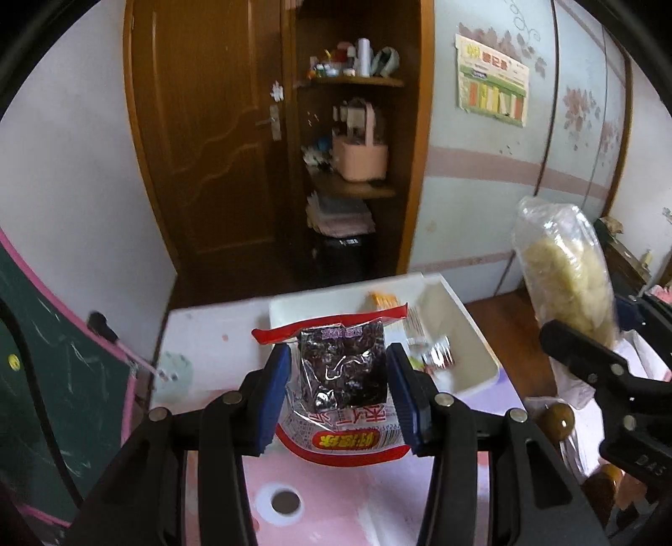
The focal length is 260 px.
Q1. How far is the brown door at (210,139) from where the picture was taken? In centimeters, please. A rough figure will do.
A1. Approx. 108 centimeters.

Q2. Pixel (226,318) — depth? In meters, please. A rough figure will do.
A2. Approx. 0.51 meters.

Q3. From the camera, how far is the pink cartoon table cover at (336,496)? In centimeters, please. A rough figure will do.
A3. Approx. 27 centimeters.

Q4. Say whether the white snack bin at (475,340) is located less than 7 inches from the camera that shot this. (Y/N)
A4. N.

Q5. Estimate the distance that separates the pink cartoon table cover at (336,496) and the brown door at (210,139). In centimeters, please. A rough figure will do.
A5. Approx. 148 centimeters.

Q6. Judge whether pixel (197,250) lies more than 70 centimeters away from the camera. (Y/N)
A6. Y.

